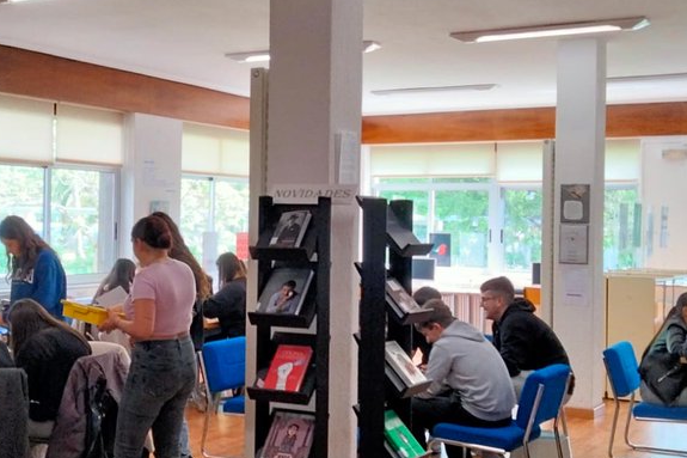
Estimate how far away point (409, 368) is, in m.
4.410
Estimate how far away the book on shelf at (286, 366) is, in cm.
414.8
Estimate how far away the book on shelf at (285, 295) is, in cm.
419.1
